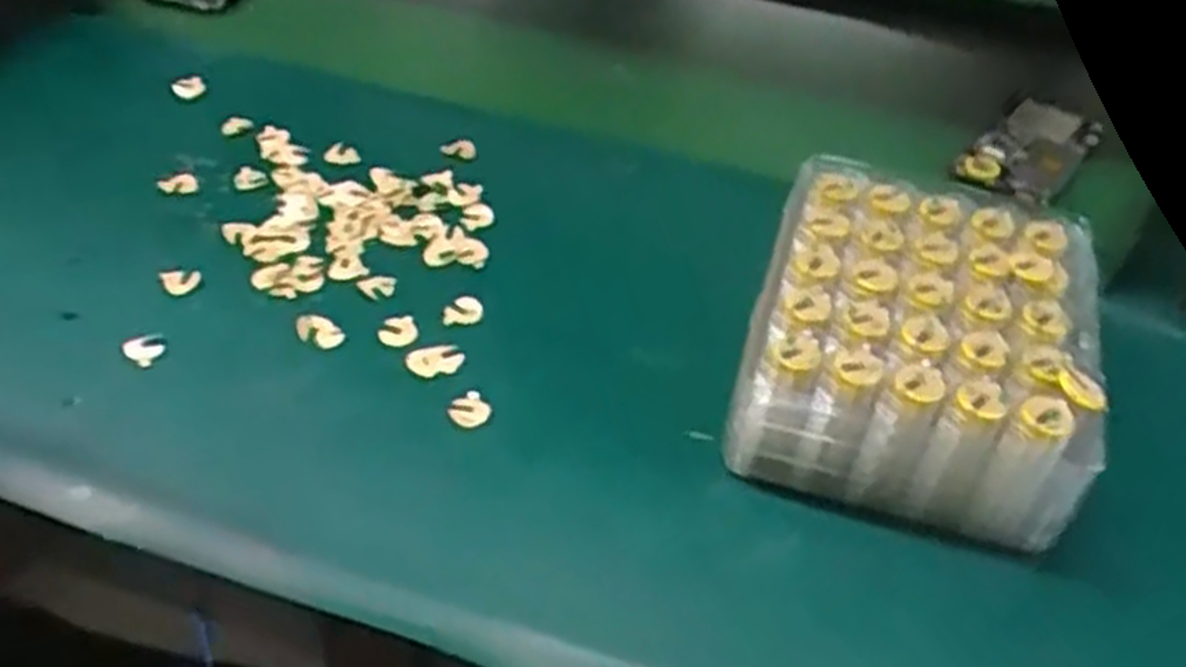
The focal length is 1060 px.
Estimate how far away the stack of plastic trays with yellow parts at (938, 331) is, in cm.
50.3
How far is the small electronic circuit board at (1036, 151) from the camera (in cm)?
69.8
